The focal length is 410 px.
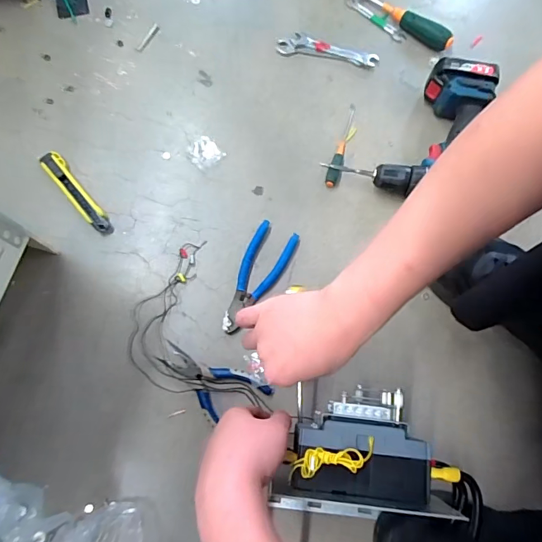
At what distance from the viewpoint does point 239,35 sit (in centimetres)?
69.5

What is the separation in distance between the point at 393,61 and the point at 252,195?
0.33m

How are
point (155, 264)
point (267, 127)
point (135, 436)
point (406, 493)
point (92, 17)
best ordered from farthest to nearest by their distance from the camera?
point (92, 17) > point (267, 127) > point (155, 264) > point (135, 436) > point (406, 493)

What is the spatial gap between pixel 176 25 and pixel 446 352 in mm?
674

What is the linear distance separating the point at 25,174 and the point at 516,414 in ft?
2.49

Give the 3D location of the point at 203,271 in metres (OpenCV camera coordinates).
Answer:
(-0.095, 0.001, 0.580)

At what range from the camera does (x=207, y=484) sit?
0.33 meters

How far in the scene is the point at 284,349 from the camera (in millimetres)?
398

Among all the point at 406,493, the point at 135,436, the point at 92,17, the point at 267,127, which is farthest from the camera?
the point at 92,17

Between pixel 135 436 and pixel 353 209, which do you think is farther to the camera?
pixel 353 209

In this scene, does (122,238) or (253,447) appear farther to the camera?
(122,238)

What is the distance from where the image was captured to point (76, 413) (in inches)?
20.77

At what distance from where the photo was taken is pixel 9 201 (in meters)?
0.59

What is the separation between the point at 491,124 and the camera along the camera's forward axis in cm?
29.5

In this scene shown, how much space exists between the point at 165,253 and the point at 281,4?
48.4 cm

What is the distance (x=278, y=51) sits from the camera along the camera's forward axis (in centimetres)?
68.0

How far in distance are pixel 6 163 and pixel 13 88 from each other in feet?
0.47

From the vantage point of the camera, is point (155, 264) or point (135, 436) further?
point (155, 264)

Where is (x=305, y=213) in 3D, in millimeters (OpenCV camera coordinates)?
(51, -83, 598)

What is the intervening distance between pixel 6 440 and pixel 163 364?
0.679ft

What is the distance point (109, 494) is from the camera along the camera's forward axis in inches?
19.74

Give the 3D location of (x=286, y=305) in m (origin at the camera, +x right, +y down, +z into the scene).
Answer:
(0.016, 0.036, 0.422)

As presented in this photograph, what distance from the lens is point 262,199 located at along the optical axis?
609 mm
